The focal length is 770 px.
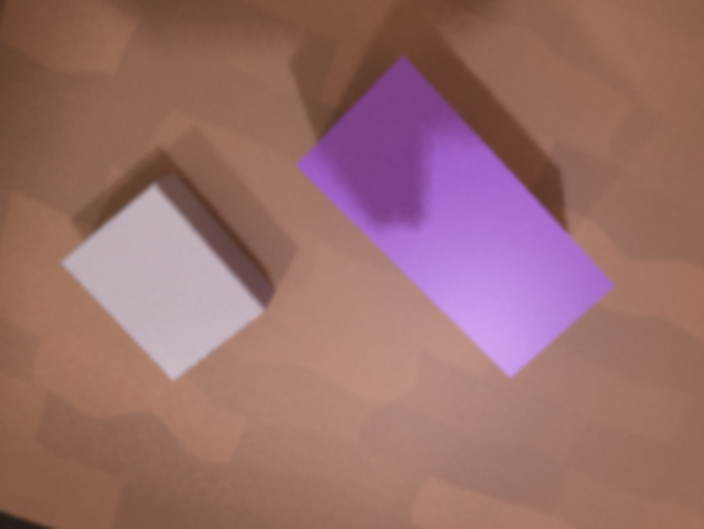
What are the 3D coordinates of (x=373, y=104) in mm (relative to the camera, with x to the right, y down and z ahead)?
(6, -40, 196)

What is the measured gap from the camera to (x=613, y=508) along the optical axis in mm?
285

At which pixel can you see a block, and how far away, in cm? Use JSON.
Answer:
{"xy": [455, 219], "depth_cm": 20.2}

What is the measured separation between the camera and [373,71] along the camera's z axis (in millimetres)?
250

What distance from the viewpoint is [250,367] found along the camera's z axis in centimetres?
27.8

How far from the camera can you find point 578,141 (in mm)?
252

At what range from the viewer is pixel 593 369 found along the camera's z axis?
0.27 metres

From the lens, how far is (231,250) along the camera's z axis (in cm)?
25.8

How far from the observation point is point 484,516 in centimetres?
28.8

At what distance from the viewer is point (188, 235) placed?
24.3 cm
